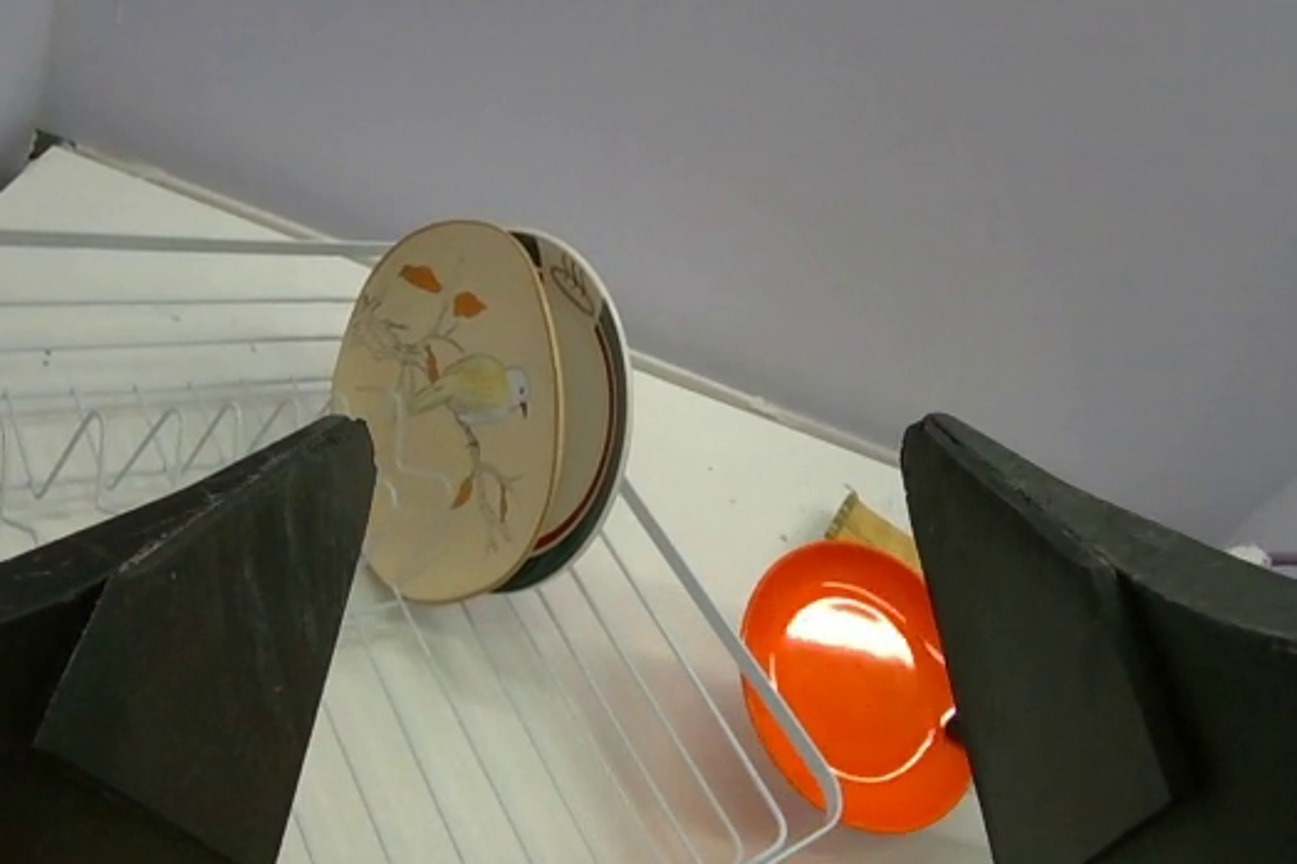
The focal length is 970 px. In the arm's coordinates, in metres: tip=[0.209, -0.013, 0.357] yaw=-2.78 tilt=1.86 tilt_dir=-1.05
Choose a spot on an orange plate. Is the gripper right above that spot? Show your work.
Orange plate: at (842, 632)
Where the gripper would land: below the picture
Gap right in the picture ≈ 0.252 m
Gap up in the picture ≈ 0.261 m
Picture right, in the arm's axes = (cos(yaw), sin(yaw)) = (cos(-2.78), sin(-2.78)) = (-0.935, -0.354)
Picture up, in the arm's axes = (-sin(yaw), cos(yaw)) = (0.354, -0.935)
Move = gap right × picture right + gap up × picture up = 0.252 × (-0.935, -0.354) + 0.261 × (0.354, -0.935) = (-0.143, -0.333) m
Target = tip + move = (0.209, -0.013) + (-0.143, -0.333) = (0.066, -0.346) m
Length of the move = √((-0.143)² + (-0.333)²) = 0.362 m
Lined up (within 0.02 m)? 0.362 ≥ 0.02, so no
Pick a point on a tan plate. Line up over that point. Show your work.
Tan plate: at (446, 372)
Where the gripper would land: below the picture
Gap right in the picture ≈ -0.010 m
Gap up in the picture ≈ 0.309 m
Picture right, in the arm's axes = (cos(yaw), sin(yaw)) = (cos(-2.78), sin(-2.78)) = (-0.935, -0.354)
Picture up, in the arm's axes = (-sin(yaw), cos(yaw)) = (0.354, -0.935)
Move = gap right × picture right + gap up × picture up = -0.010 × (-0.935, -0.354) + 0.309 × (0.354, -0.935) = (0.119, -0.285) m
Target = tip + move = (0.209, -0.013) + (0.119, -0.285) = (0.328, -0.298) m
Length of the move = √(0.119² + (-0.285)²) = 0.309 m
Lined up already (within 0.02 m)? 0.309 ≥ 0.02, so no
